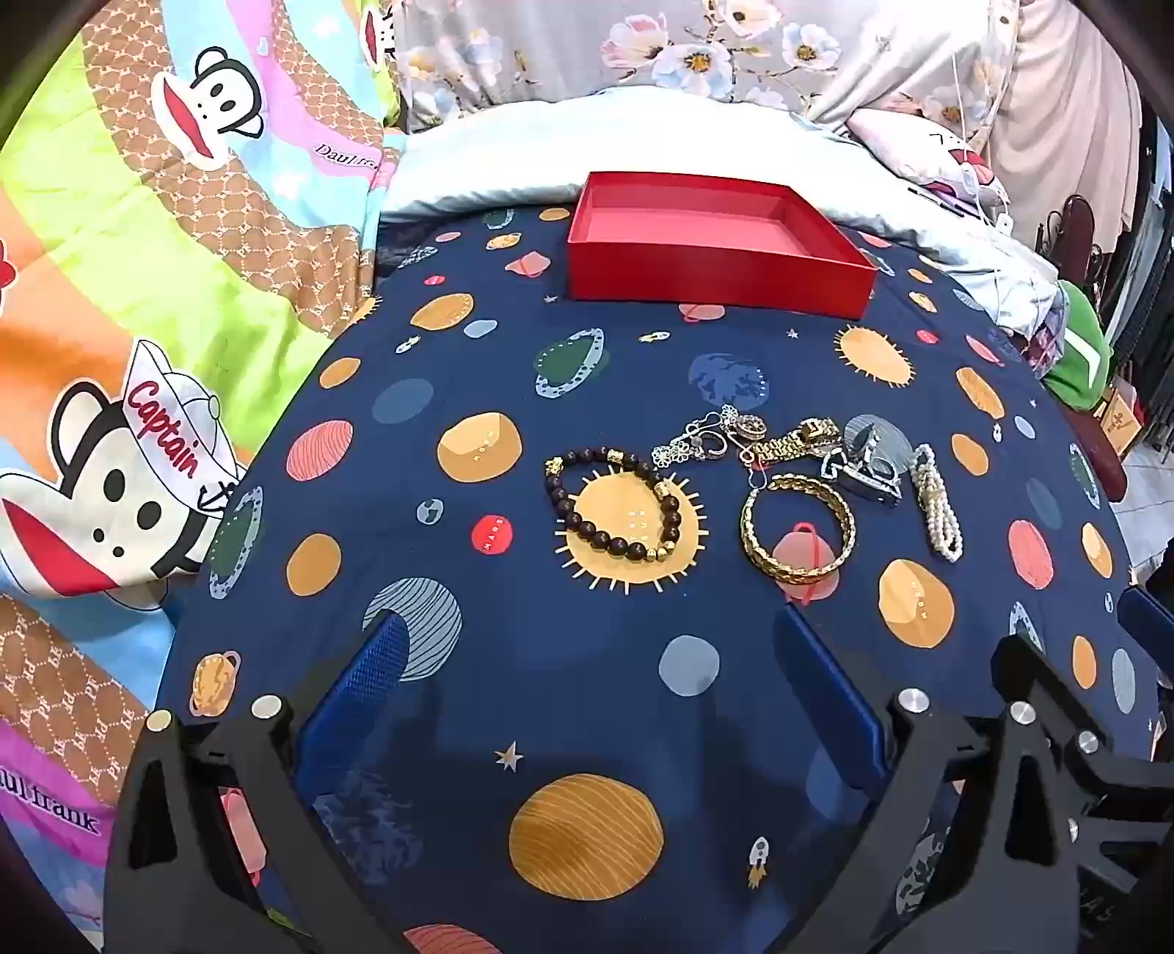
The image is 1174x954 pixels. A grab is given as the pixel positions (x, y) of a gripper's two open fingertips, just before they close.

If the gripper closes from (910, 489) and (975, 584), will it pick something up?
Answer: No

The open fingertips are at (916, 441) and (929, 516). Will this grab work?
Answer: No

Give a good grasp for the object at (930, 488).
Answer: [[893, 489], [960, 492]]

